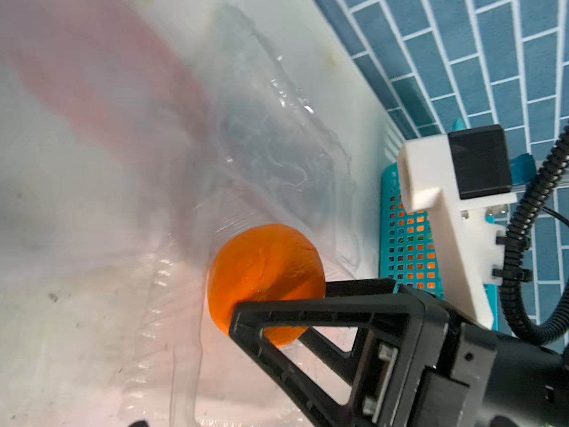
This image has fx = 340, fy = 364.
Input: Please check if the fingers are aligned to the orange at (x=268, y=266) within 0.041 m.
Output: yes
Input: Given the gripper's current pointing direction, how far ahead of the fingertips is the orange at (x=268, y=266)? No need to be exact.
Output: 7 cm
